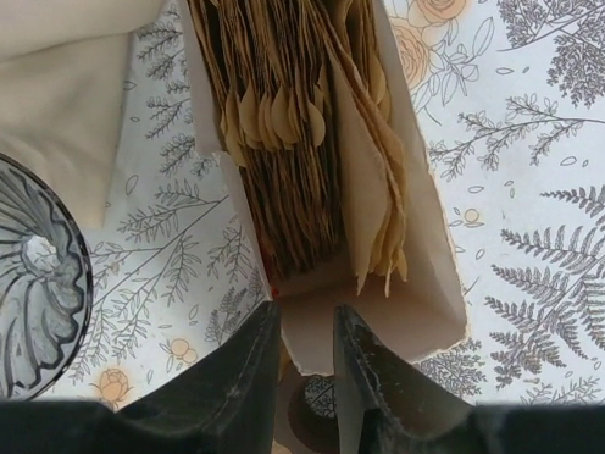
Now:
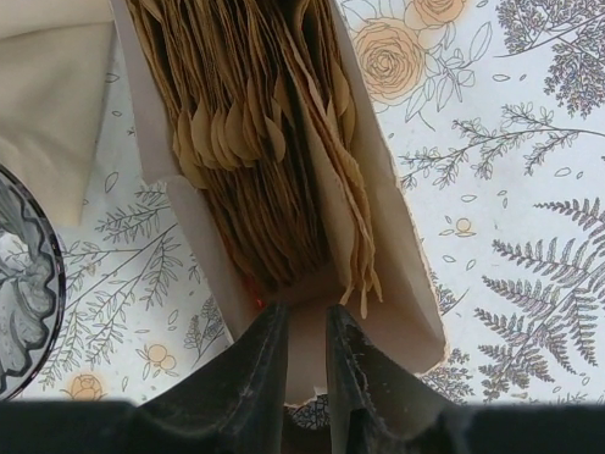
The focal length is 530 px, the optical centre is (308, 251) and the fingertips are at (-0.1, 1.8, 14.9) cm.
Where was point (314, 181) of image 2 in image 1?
[341, 169]
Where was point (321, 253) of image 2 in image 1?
[338, 242]
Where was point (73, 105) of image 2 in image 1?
[94, 113]
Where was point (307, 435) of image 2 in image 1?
[324, 423]
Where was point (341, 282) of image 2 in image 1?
[355, 272]
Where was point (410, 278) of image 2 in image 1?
[434, 261]
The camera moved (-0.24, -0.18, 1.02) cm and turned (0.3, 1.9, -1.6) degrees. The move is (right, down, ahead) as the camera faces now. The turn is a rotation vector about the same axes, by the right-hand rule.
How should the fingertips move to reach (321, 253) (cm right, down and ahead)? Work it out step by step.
Match in image 1: (338, 242)
Lens distortion: small
Corrected for the turn = (338, 242) rotated by (-0.3, -1.9, 1.6) degrees = (321, 245)
Shift in y = 245 - 253 = -8 px, too small to triangulate
Depth by eye ≈ 17.6 cm
Right of the camera = (x - centre x) · depth / focal length = (321 - 308) · 17.6 / 530 = 0.4 cm
Down from the camera = (y - centre y) · depth / focal length = (253 - 251) · 17.6 / 530 = 0.1 cm
Offset = (right, down, depth) - fingertips = (0.4, 0.1, 17.6) - (-0.1, 1.8, 14.9) = (0.5, -1.7, 2.7) cm
Is that point where the fingertips would close? no
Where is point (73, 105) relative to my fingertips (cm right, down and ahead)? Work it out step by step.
Match in image 1: (94, 113)
Lens distortion: small
Corrected for the turn = (94, 113) rotated by (-0.3, -1.9, 1.6) degrees = (78, 108)
Shift in x = 78 - 73 = 5 px, too small to triangulate
Depth by eye ≈ 24.0 cm
Right of the camera = (x - centre x) · depth / focal length = (73 - 308) · 24.0 / 530 = -10.6 cm
Down from the camera = (y - centre y) · depth / focal length = (105 - 251) · 24.0 / 530 = -6.6 cm
Offset = (right, down, depth) - fingertips = (-10.6, -6.6, 24.0) - (-0.1, 1.8, 14.9) = (-10.5, -8.4, 9.1) cm
Is that point where the fingertips would close? no
